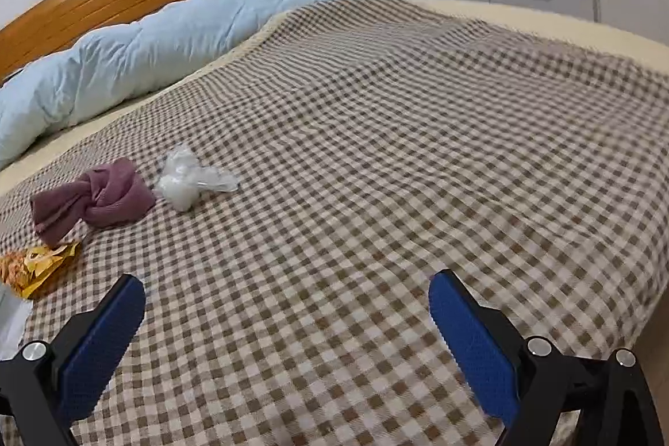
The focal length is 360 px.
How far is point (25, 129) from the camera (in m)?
0.914
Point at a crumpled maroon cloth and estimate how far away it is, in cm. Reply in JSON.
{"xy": [95, 199], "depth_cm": 33.0}
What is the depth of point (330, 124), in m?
0.362
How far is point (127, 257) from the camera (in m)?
0.287
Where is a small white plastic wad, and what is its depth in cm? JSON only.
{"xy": [190, 181], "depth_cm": 32.2}
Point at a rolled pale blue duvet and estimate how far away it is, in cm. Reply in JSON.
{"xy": [130, 64], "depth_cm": 79.1}
